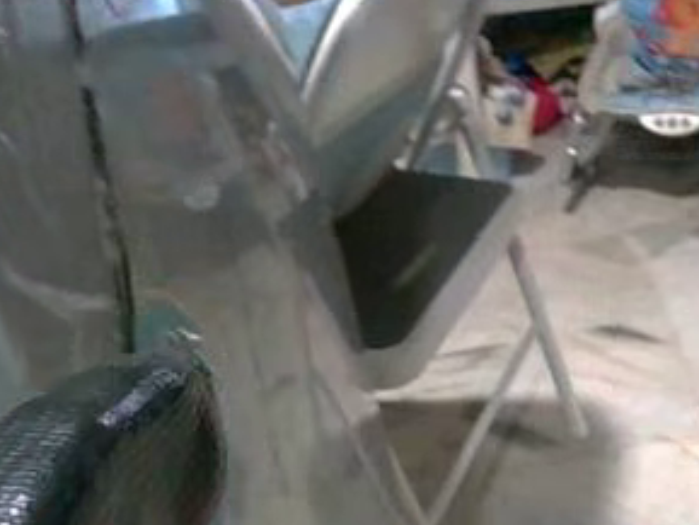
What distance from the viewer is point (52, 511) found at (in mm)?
68

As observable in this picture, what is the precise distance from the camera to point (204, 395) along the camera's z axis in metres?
0.100

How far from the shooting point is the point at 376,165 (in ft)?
3.535

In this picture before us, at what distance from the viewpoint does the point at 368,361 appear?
87.6 cm

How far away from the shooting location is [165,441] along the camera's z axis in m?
0.087

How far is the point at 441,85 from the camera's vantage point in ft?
3.711

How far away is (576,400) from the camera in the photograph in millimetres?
1381

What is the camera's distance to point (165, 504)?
0.285 feet
